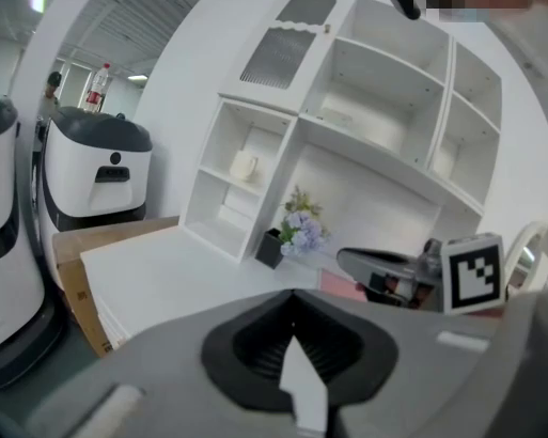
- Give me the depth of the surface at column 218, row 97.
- 467 millimeters
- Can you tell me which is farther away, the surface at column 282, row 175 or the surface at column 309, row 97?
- The surface at column 282, row 175
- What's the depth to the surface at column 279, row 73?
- 387 millimeters
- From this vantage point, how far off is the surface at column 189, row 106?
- 775 millimeters
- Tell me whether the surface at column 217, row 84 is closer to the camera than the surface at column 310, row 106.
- No
